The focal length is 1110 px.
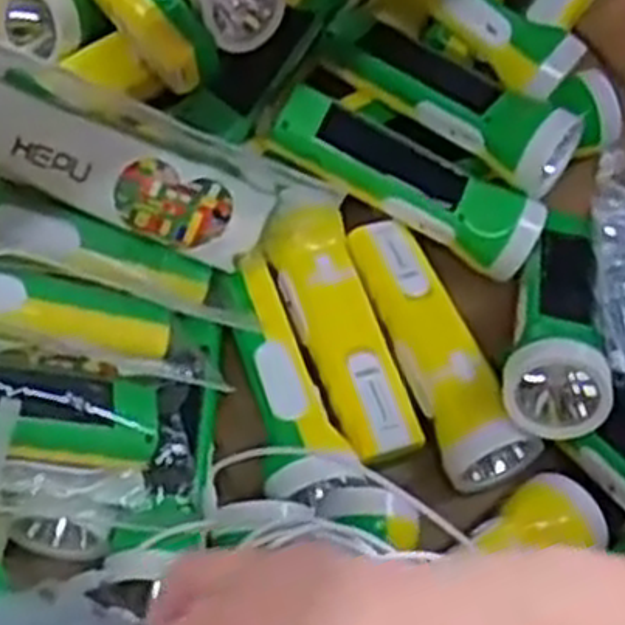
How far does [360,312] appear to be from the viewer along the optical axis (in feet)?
2.06

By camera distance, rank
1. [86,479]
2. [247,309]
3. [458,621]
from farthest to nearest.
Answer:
[247,309]
[86,479]
[458,621]

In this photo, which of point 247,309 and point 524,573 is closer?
point 524,573

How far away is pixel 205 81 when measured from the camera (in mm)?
622

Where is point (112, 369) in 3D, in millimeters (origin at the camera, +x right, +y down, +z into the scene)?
(-101, 29, 557)

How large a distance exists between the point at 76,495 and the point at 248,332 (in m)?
0.13

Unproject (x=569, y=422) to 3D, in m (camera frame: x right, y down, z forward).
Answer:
(0.128, 0.055, 0.558)

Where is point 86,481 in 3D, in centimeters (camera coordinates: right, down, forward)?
(-11.1, 8.3, 53.9)

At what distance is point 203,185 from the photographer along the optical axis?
0.57 meters

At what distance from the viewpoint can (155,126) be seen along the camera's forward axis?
55.1 centimetres

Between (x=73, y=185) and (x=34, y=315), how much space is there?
6.8cm

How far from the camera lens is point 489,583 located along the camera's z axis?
11.31 inches

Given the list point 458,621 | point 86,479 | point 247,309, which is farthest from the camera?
point 247,309

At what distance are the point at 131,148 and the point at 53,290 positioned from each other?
8.1 cm

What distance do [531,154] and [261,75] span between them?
16.3 centimetres

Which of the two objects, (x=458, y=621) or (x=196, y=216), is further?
(x=196, y=216)

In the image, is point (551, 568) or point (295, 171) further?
point (295, 171)

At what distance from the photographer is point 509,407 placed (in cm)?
56.6

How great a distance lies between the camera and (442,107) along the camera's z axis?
655 millimetres

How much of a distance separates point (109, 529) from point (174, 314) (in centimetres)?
11.6

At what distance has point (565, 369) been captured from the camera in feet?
1.85

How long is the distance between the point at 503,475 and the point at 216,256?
7.60 inches

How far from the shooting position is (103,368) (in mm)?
555
